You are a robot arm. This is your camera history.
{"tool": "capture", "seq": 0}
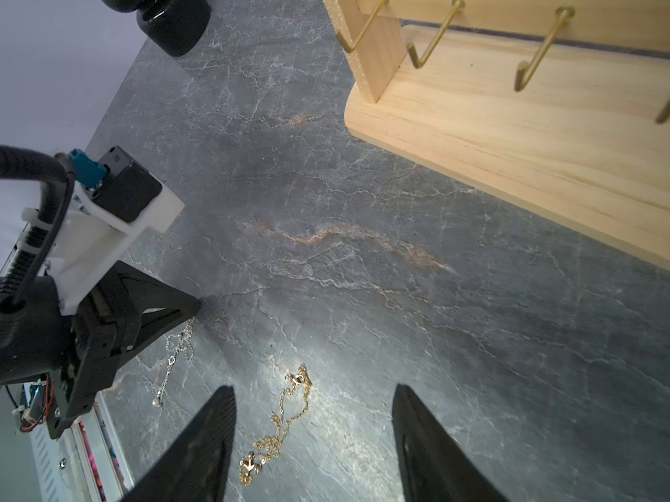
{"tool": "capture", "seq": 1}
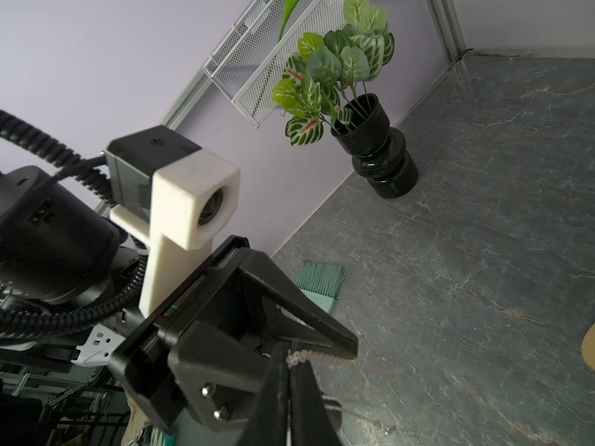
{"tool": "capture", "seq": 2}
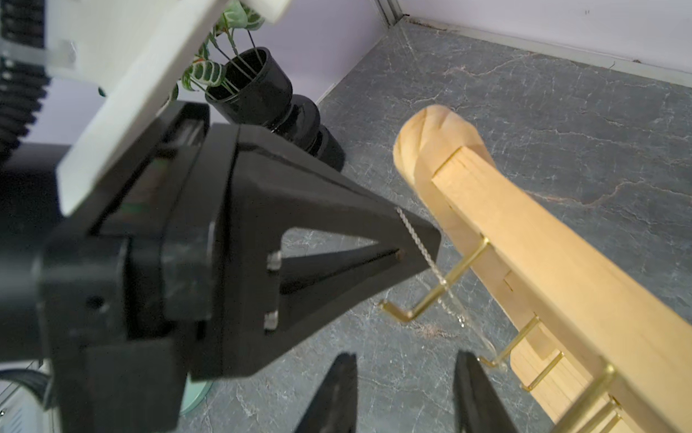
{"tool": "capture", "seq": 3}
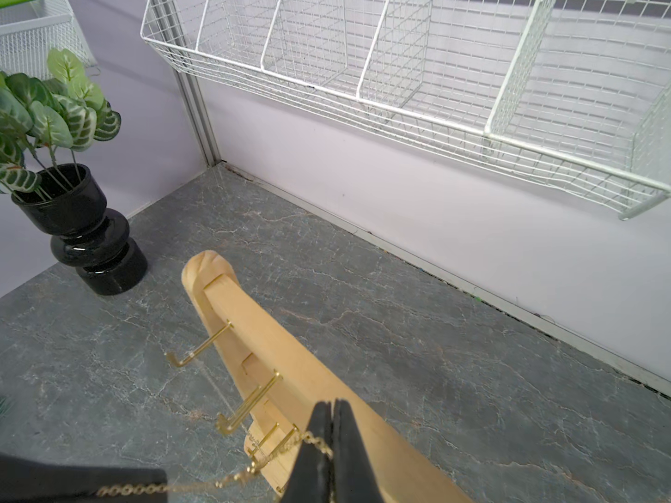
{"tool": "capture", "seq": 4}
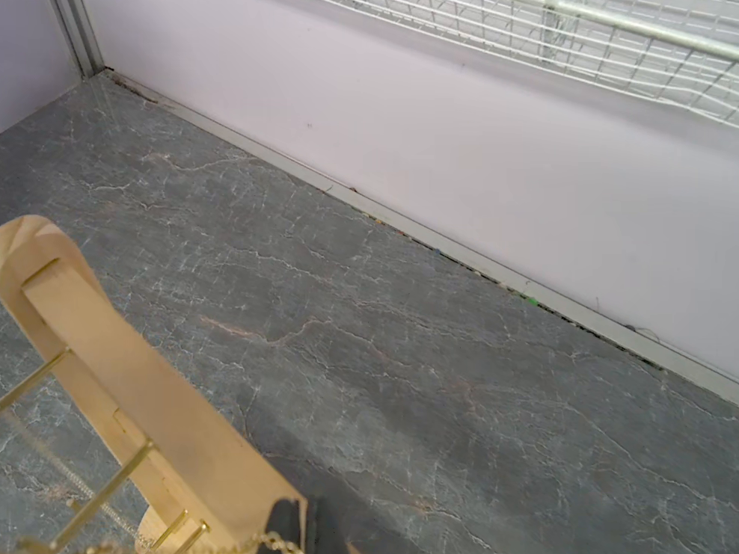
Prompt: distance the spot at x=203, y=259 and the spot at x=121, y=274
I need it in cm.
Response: roughly 8.2 cm

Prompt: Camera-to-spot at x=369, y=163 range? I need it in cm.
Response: roughly 53.0 cm

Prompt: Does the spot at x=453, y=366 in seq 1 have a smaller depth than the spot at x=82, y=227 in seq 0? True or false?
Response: false

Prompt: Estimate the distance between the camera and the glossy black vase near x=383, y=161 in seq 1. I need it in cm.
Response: roughly 45.3 cm

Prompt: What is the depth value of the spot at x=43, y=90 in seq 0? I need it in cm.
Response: roughly 39.8 cm

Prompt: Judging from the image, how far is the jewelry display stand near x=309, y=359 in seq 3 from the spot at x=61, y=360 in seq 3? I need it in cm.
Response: roughly 48.4 cm

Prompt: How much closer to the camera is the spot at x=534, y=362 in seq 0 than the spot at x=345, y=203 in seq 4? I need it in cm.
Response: 39.2 cm

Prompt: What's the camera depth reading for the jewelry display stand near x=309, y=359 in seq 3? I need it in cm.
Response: roughly 14.8 cm

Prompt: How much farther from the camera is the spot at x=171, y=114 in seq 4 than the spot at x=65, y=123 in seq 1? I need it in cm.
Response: 18.6 cm

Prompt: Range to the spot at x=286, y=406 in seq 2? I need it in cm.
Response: roughly 42.0 cm

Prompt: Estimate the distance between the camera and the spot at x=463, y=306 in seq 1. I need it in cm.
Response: roughly 35.7 cm

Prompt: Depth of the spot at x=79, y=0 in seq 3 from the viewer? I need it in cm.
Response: roughly 47.6 cm

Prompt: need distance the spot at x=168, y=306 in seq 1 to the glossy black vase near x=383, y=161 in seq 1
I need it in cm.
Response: roughly 41.7 cm

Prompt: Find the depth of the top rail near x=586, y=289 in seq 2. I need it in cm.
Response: roughly 9.3 cm

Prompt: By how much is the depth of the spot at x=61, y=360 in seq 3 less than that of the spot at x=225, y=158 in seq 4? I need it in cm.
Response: 14.1 cm

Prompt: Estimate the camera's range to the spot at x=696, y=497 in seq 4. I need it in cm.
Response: roughly 41.1 cm

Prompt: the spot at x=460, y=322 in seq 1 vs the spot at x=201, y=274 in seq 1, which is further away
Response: the spot at x=460, y=322 in seq 1

